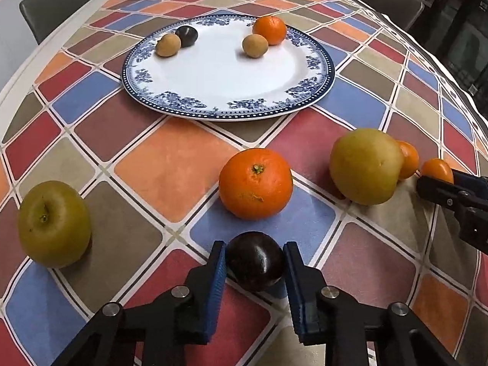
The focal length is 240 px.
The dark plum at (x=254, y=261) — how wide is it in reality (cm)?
2.8 centimeters.
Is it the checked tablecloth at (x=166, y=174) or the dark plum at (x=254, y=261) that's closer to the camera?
The dark plum.
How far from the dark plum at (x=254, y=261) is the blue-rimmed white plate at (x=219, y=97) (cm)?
13.2 centimeters.
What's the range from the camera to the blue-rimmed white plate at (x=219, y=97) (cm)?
17.7 centimeters.
